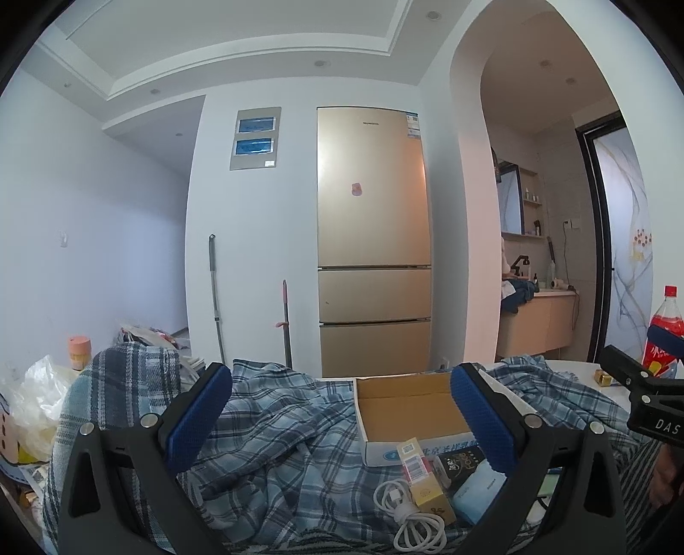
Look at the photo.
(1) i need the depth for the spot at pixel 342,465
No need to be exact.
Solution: around 26 centimeters
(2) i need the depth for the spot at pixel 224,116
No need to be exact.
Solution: around 151 centimeters
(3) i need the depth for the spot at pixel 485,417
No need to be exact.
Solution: around 7 centimeters
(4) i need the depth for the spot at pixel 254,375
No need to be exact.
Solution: around 46 centimeters
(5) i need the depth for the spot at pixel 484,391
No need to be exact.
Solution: around 8 centimeters
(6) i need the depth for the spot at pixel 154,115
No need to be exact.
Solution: around 159 centimeters
